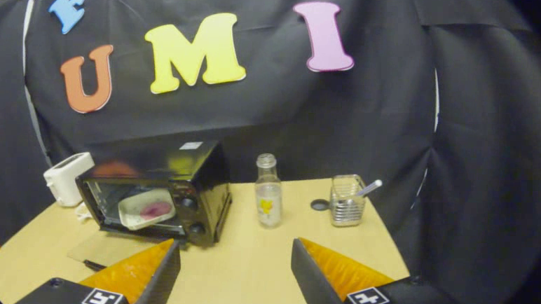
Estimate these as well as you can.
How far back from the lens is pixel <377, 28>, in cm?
65.1 centimeters.
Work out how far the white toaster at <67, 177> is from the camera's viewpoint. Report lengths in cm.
54.0 centimeters.
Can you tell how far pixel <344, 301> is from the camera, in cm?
7.3 centimeters.
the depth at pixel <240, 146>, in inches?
30.9 inches.
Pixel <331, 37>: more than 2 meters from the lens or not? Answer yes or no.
No.
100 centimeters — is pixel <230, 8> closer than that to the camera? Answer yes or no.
Yes.
